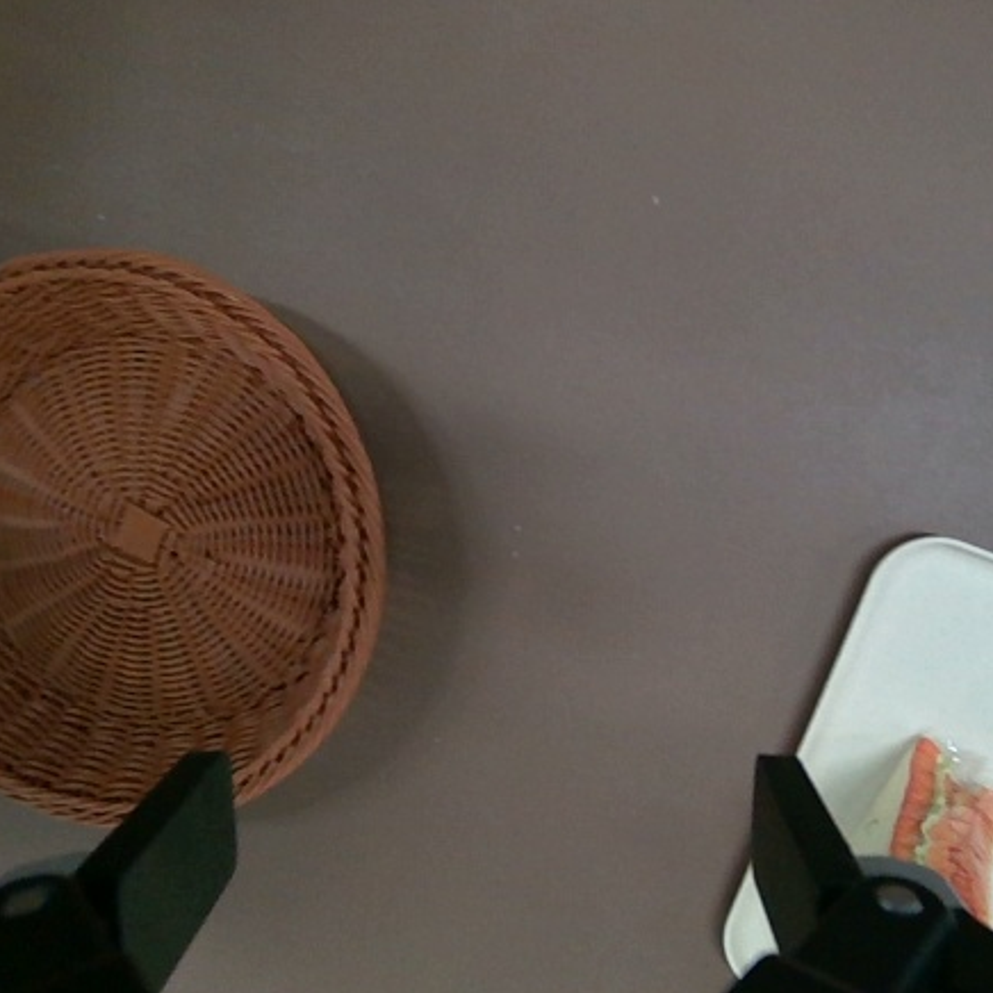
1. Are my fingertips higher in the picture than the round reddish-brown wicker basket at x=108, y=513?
no
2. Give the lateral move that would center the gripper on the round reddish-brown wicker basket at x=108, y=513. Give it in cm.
left: 23.5 centimetres
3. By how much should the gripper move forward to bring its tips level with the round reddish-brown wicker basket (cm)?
31.6 centimetres
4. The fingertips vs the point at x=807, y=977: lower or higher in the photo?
higher
